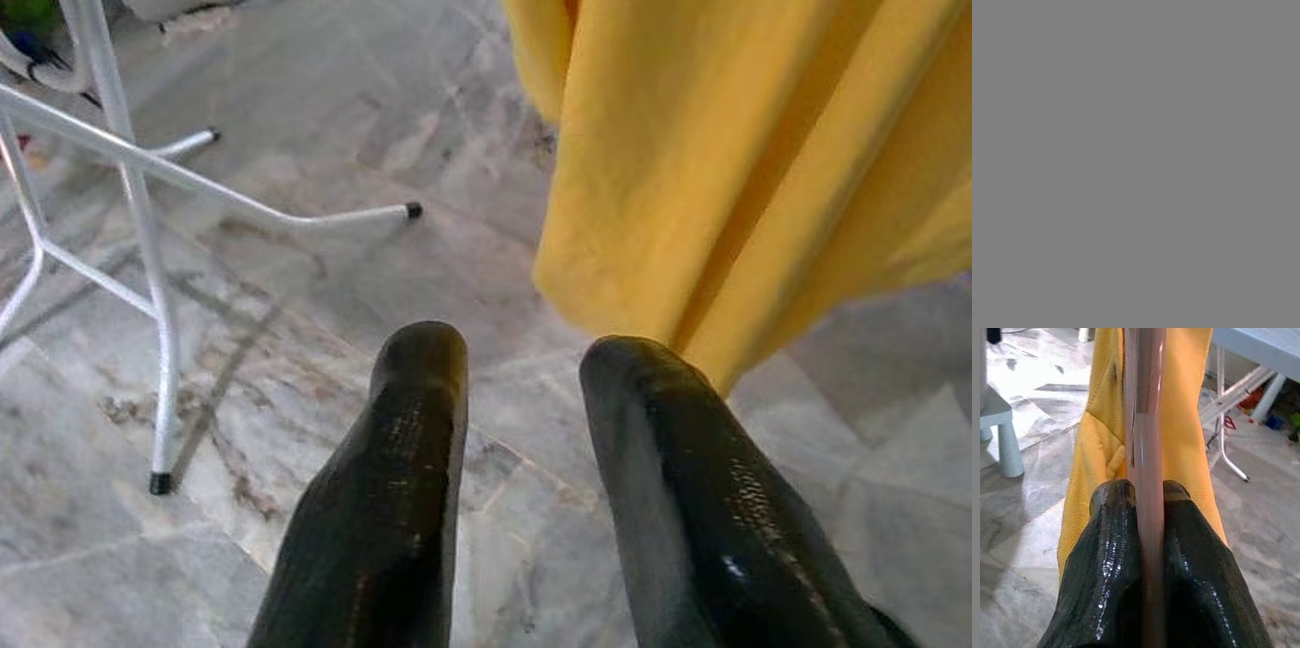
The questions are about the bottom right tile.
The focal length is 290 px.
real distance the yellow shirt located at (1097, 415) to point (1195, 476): 2 inches
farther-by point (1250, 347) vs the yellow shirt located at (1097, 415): 19 inches
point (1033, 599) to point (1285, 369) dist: 34 inches
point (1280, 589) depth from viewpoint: 43 inches
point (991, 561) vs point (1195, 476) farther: point (991, 561)
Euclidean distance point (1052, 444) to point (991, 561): 23 inches
